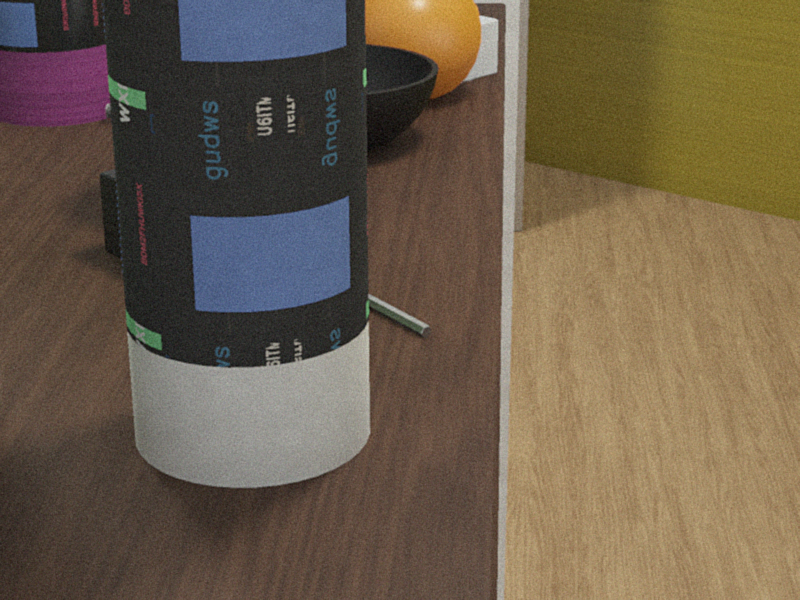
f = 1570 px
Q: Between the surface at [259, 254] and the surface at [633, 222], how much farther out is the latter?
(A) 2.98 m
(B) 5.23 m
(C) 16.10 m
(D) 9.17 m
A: A
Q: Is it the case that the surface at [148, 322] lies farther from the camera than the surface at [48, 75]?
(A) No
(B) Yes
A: A
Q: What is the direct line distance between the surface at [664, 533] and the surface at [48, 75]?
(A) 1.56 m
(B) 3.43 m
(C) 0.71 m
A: A
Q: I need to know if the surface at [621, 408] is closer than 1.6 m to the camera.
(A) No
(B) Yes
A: A
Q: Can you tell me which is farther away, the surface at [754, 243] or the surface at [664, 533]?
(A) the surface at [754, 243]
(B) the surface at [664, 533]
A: A
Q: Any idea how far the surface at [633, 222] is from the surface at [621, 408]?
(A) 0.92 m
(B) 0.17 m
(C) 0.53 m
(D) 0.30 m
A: A
